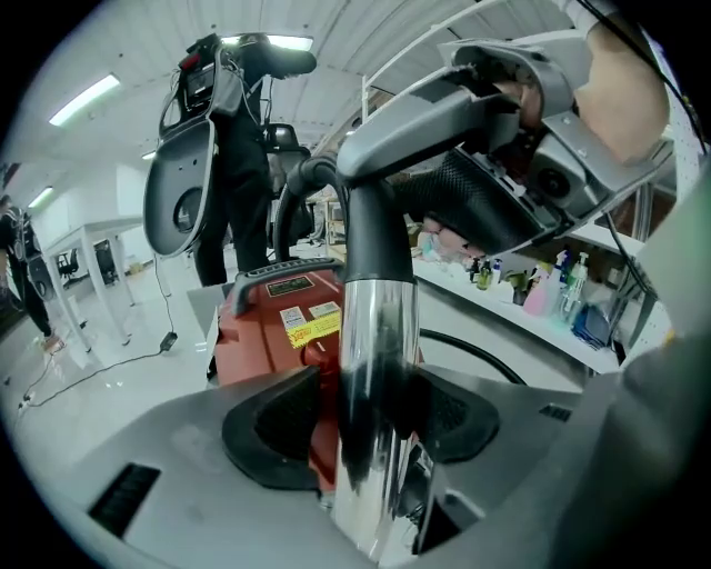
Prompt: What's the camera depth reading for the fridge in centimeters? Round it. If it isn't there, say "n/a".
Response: n/a

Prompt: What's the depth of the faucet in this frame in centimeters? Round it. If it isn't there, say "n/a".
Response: n/a

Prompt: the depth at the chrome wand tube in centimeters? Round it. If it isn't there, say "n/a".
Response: About 8 cm.

